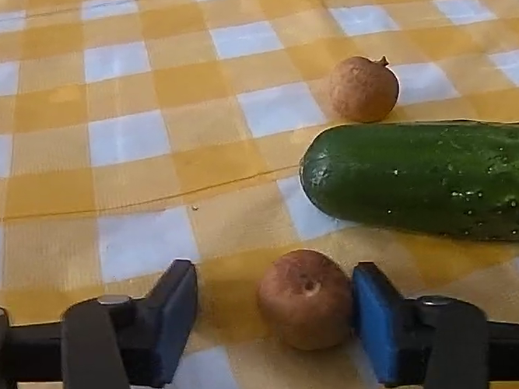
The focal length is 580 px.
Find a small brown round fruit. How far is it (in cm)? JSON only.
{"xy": [306, 292], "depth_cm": 14.2}
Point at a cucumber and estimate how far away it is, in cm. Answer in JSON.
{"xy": [453, 179], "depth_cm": 16.3}
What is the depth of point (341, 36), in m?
0.28
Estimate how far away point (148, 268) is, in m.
0.17
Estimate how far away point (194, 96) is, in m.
0.24
